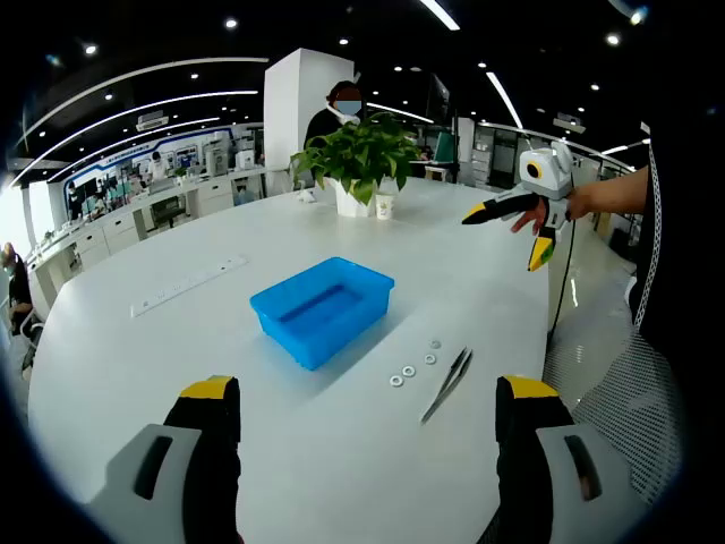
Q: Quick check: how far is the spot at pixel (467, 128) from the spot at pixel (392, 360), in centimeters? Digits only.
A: 664.2
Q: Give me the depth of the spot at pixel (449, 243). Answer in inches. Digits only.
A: 23.5
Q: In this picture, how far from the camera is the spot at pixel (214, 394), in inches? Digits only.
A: 3.0
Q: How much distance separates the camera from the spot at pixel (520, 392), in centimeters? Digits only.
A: 7.7
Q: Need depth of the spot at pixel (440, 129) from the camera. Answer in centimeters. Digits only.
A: 493.1
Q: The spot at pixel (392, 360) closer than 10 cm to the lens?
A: No
